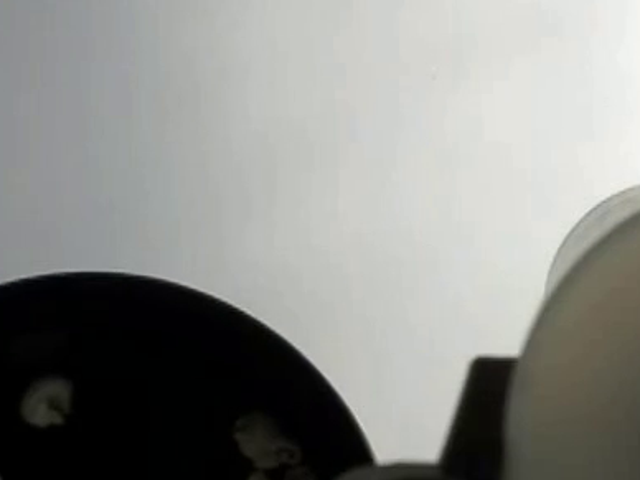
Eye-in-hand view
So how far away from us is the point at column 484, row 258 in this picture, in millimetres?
397 mm, roughly.
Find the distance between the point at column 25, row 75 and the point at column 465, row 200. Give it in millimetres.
My estimate is 154 mm.
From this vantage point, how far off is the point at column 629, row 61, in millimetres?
395 mm from the camera.
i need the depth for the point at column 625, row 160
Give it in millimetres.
That's 392 mm.
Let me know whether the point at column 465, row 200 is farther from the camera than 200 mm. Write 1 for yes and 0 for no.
1
